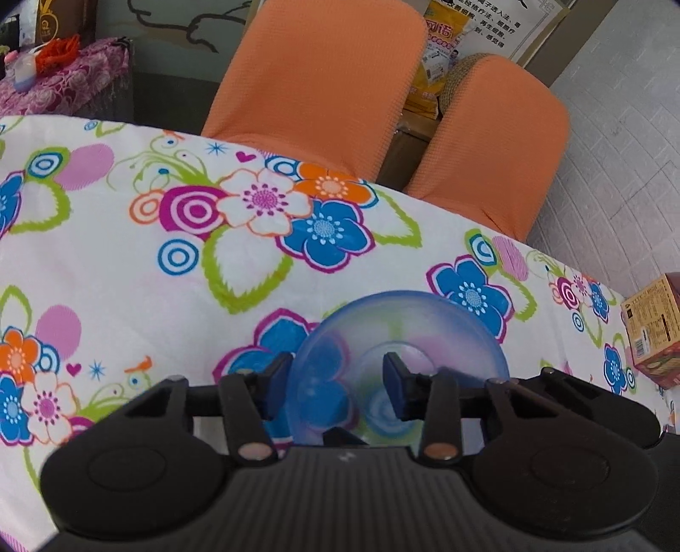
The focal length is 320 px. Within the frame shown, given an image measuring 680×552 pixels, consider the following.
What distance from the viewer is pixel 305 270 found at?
0.683 feet

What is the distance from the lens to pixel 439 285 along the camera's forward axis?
0.814 ft

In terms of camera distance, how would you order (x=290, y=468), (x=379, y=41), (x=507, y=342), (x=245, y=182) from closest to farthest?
(x=290, y=468) < (x=245, y=182) < (x=507, y=342) < (x=379, y=41)

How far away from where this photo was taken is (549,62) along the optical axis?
0.795 meters

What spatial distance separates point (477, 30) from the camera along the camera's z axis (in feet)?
2.509

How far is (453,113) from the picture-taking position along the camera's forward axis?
23.76 inches

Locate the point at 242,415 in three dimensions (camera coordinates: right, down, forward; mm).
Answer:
(-28, 34, 73)

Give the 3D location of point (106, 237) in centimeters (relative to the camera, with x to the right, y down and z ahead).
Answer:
(-16.1, -2.9, 16.1)

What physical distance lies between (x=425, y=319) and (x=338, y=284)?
0.069 meters

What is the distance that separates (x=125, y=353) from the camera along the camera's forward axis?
0.136m

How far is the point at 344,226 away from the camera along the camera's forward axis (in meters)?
0.241

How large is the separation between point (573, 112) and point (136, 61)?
1687 millimetres

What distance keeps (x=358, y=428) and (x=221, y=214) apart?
0.166 meters

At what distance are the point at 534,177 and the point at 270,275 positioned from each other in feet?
2.567

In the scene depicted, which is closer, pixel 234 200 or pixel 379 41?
pixel 234 200

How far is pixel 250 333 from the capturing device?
0.566 ft

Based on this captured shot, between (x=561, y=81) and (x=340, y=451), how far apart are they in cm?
134.8

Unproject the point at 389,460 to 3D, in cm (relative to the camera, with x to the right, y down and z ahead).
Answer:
(0.8, 3.7, 5.7)

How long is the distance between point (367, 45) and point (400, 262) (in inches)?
19.86

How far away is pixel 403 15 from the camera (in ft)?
1.470

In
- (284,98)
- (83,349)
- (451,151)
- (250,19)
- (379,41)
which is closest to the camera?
(83,349)

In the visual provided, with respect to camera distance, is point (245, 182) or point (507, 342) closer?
point (245, 182)

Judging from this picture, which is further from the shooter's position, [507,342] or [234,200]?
[507,342]
